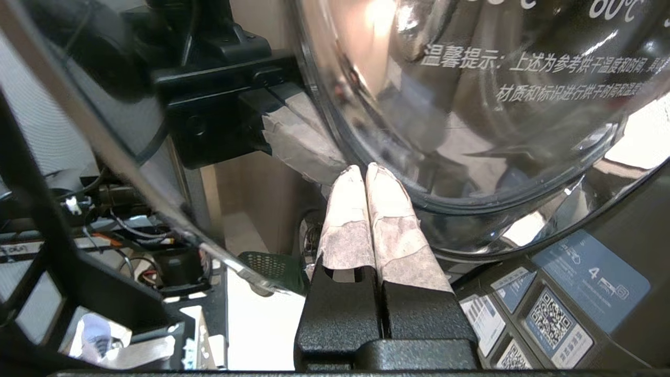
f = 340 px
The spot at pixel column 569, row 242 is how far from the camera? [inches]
About 19.0 in.
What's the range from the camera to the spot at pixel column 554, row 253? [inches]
Somewhere near 20.0 in.
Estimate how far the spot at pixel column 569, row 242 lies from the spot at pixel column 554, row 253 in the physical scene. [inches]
They're about 1.3 in apart.
